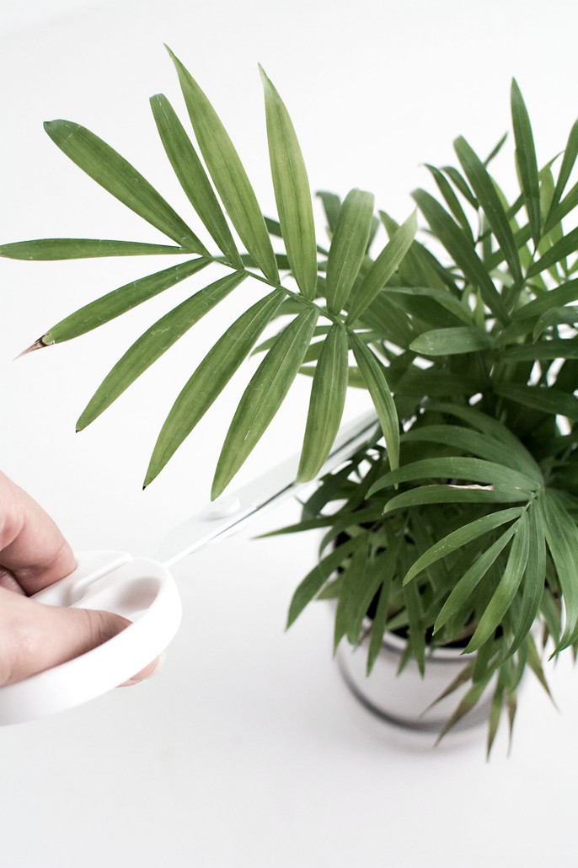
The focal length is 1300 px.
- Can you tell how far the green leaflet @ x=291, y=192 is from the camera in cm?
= 52.1
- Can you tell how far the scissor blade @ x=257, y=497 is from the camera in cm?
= 61.9
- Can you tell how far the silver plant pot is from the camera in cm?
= 74.7
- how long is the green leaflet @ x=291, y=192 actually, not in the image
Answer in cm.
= 9.5
